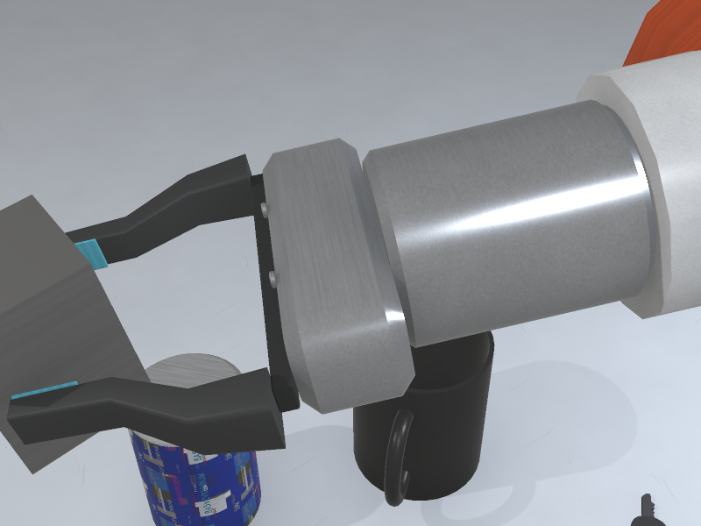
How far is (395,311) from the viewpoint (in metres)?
0.221

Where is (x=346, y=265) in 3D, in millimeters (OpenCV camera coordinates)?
(-1, 1, 233)

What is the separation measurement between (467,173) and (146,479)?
0.350 meters

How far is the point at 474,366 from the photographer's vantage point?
57.2 cm

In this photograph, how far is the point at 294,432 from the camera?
611 mm

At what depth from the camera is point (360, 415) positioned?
1.791 feet

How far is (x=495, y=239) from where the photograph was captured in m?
0.231

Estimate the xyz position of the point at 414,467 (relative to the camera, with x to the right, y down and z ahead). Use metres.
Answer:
(0.042, 0.134, 0.541)

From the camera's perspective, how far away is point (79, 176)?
34.92 inches

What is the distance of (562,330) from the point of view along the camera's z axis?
0.691 m

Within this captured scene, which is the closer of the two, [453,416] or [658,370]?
[453,416]

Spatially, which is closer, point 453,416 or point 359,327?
point 359,327

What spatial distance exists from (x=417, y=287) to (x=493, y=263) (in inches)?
0.88

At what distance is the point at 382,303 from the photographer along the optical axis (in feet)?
0.722

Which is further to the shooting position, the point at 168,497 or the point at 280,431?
the point at 168,497

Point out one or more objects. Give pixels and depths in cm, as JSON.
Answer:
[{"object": "mug", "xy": [428, 423], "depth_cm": 51.4}]

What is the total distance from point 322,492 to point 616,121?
0.397 meters

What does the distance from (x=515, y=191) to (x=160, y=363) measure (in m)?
0.338
